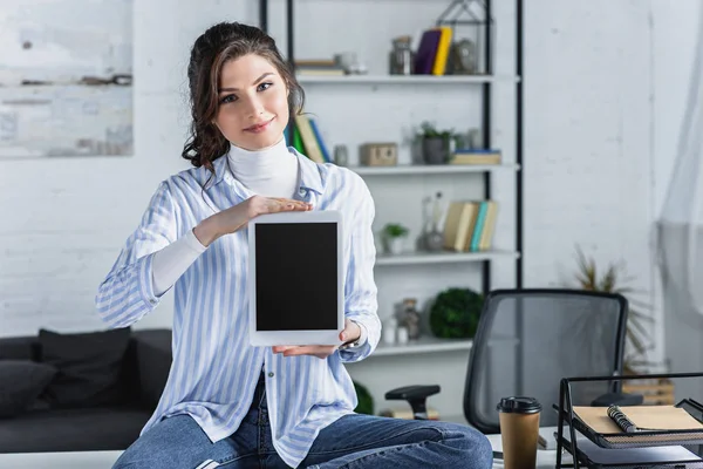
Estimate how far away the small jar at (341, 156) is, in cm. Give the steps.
Opposite edges: (340, 144), (340, 166)
Physical size ≈ 9.4 cm
Size in pixels = 166 - 144 = 22 px
Focal length ≈ 1000 px
Distance = focal length * physical size / size in pixels = 1000 * 9.4 / 22 = 427.3 cm
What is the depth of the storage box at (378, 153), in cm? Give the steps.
Opposite edges: (358, 154), (397, 154)
Physical size ≈ 16.7 cm
Size in pixels = 397 - 358 = 39 px
Distance = focal length * physical size / size in pixels = 1000 * 16.7 / 39 = 428.2 cm
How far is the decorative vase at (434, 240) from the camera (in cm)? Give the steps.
Opposite edges: (434, 231), (434, 251)
Physical size ≈ 9.0 cm
Size in pixels = 251 - 231 = 20 px
Distance = focal length * physical size / size in pixels = 1000 * 9.0 / 20 = 450.0 cm
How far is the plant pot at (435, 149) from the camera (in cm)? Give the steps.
Opposite edges: (422, 150), (449, 150)
Physical size ≈ 12.0 cm
Size in pixels = 449 - 422 = 27 px
Distance = focal length * physical size / size in pixels = 1000 * 12.0 / 27 = 444.4 cm
